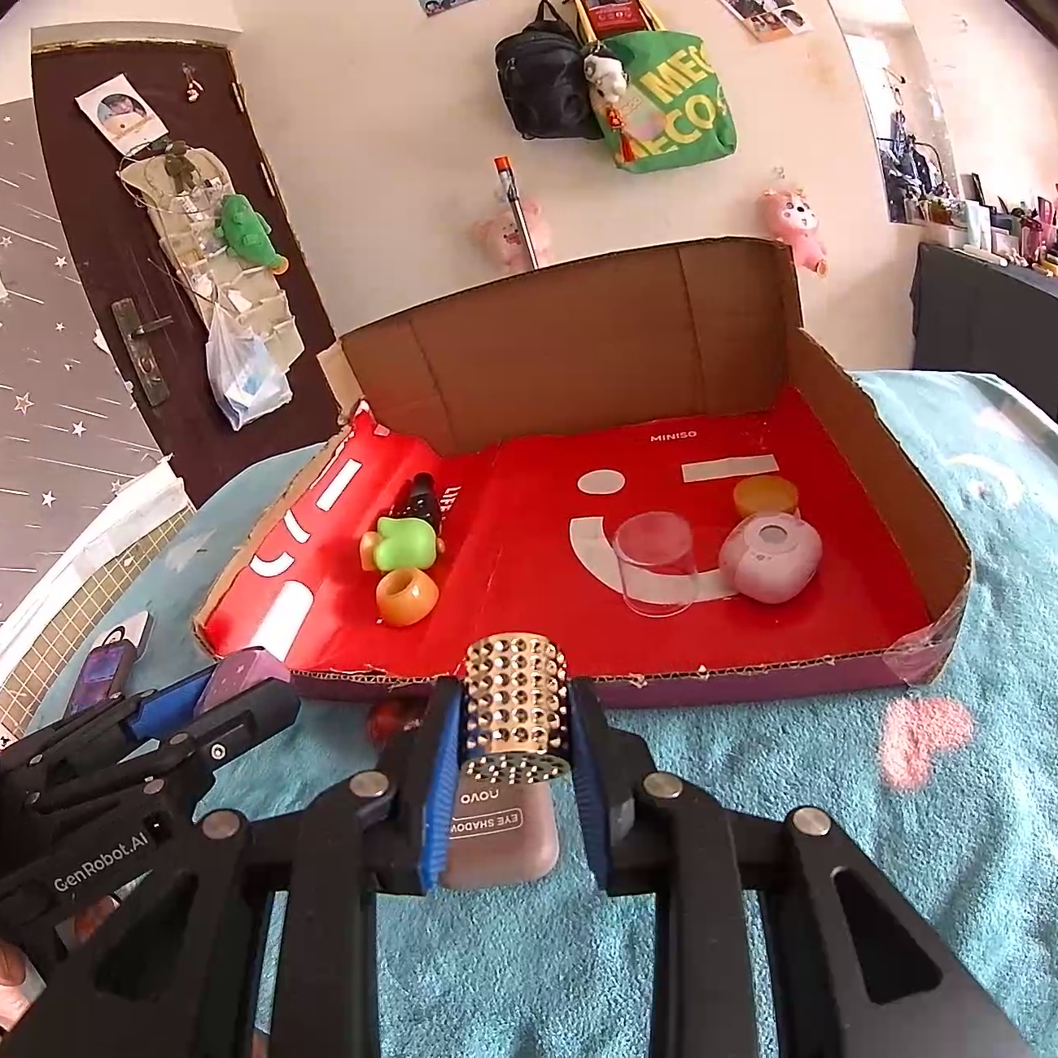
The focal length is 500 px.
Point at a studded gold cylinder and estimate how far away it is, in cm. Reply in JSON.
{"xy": [518, 725], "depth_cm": 10.3}
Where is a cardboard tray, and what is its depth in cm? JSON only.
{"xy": [671, 369], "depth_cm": 33.7}
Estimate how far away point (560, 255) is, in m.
1.16
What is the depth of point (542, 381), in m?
0.37
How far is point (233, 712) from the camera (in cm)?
14.2
